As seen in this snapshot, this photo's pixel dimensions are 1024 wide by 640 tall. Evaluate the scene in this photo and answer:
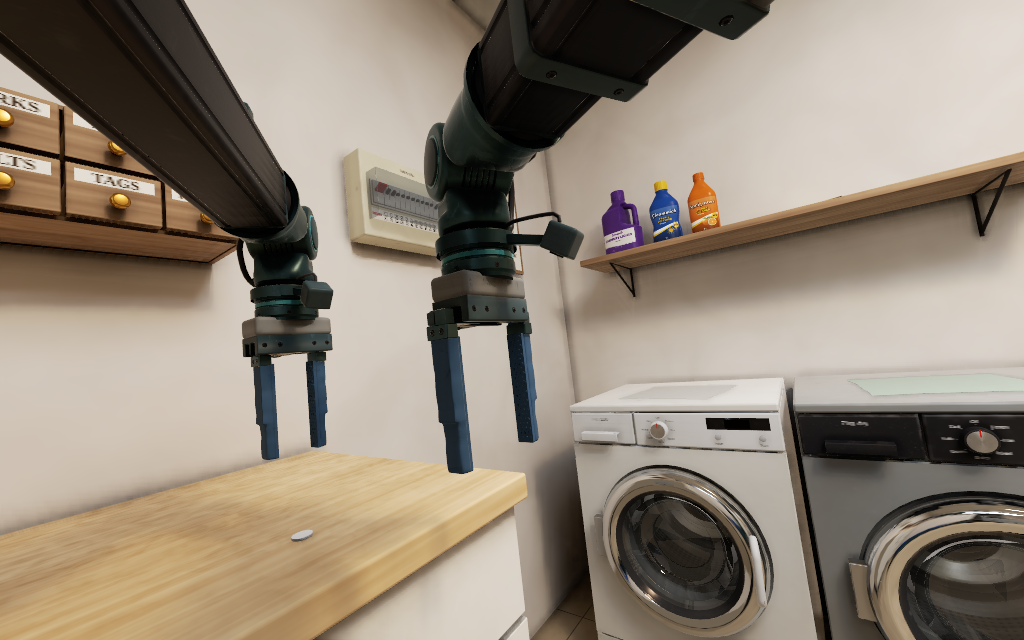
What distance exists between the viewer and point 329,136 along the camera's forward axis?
1.063 meters

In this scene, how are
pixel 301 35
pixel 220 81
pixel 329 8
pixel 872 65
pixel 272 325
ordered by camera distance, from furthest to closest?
pixel 872 65, pixel 329 8, pixel 301 35, pixel 272 325, pixel 220 81

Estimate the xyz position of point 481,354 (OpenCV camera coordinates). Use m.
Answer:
(-0.112, 0.127, 1.445)

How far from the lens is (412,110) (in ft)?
4.368

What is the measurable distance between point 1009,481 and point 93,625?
1.376 meters

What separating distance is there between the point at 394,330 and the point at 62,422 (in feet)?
2.150

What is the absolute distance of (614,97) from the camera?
0.212 meters

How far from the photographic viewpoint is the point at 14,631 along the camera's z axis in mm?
310

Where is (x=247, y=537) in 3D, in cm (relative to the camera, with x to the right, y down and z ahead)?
(-29.9, 24.6, 44.5)

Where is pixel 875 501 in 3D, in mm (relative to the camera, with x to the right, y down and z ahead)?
(812, 405, 878)

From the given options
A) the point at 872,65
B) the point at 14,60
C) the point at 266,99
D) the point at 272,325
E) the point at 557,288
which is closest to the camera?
the point at 14,60

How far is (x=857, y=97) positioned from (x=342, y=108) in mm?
1689

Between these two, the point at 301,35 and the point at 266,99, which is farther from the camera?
the point at 301,35

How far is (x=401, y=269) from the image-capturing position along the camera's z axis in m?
1.199

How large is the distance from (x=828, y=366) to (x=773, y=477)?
0.643 meters

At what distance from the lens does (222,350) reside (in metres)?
0.798

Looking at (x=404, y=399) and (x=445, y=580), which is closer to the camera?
(x=445, y=580)

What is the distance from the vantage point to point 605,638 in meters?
1.272

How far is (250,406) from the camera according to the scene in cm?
82.5

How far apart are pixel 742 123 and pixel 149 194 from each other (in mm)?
1838

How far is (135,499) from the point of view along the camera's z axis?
0.660 m

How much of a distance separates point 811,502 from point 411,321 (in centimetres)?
114.4

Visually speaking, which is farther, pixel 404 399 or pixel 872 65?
pixel 872 65
